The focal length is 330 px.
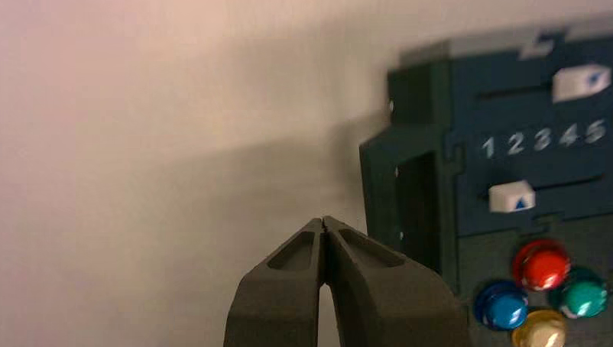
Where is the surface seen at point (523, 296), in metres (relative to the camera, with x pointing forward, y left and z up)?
(0.201, -0.132, -0.075)

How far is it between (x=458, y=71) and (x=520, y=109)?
41 mm

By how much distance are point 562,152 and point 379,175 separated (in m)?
0.102

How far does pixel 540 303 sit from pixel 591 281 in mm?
30

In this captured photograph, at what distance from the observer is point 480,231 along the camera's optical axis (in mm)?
196

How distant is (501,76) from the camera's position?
0.587 feet

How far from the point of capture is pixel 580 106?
0.183 meters

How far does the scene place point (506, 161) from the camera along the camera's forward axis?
18.7cm

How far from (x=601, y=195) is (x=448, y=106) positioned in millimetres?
107

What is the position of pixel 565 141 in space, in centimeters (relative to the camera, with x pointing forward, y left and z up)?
(18.6, -14.5, 1.8)

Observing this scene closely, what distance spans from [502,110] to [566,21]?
15.0cm

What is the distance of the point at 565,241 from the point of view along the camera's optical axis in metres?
0.198

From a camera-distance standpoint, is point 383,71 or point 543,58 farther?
point 383,71

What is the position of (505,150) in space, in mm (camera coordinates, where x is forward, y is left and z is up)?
(186, -111, 13)

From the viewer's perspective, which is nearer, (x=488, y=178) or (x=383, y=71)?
(x=488, y=178)

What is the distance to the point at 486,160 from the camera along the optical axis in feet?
0.614

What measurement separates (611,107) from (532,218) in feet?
0.239

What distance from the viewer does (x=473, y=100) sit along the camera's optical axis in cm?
18.1

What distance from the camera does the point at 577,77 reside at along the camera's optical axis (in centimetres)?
17.0

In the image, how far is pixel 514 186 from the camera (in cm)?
18.2
